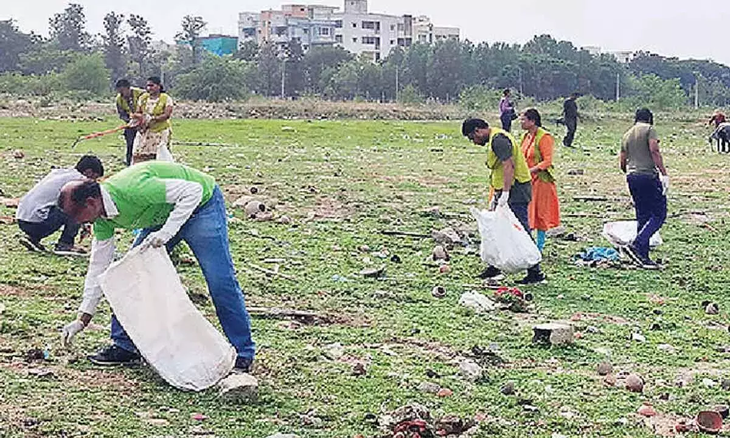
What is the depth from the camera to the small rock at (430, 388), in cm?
615.2
